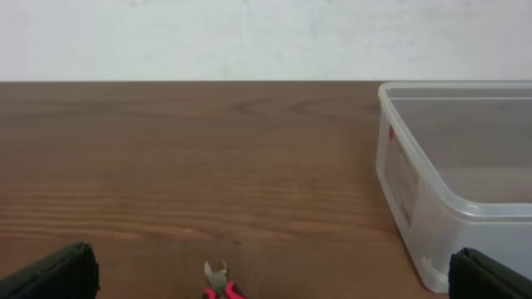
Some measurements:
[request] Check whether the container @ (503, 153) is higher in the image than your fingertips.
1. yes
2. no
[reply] 1. yes
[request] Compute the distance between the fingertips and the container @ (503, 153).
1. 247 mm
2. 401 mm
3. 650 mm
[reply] 2. 401 mm
